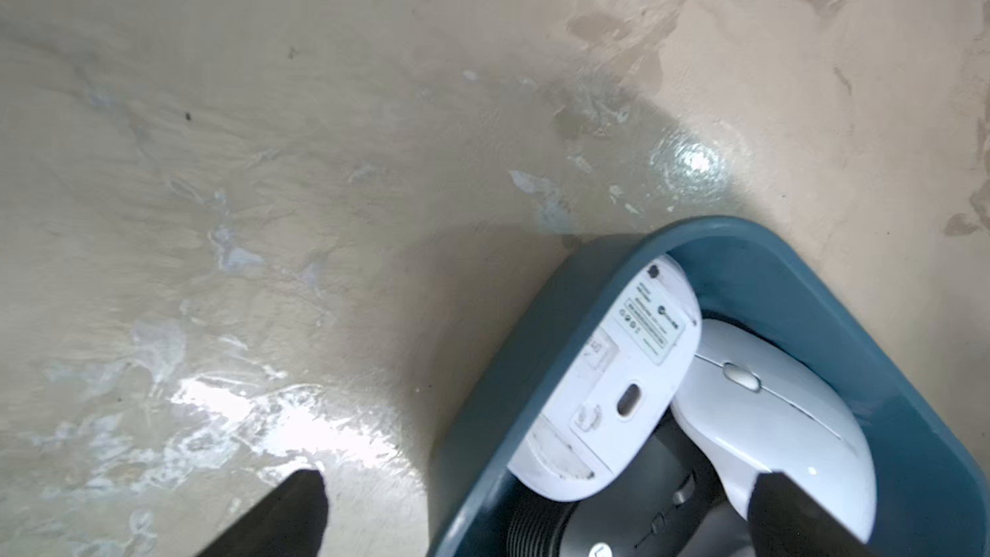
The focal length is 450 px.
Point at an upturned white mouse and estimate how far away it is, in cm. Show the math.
Pixel: (617, 377)
Endpoints: (545, 497), (688, 281)
Span in the image = √((688 − 545)² + (497 − 281)²) = 259 px
Actual span ≈ 9.0 cm
Depth = focal length × actual span / span in the image = 450 × 9.0 / 259 = 15.6 cm
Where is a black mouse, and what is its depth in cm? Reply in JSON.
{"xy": [611, 549], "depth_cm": 17.0}
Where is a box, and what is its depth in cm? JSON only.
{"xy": [922, 424], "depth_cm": 18.0}
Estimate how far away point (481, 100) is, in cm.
16.9
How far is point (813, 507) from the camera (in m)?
0.08
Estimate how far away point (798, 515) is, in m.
0.08
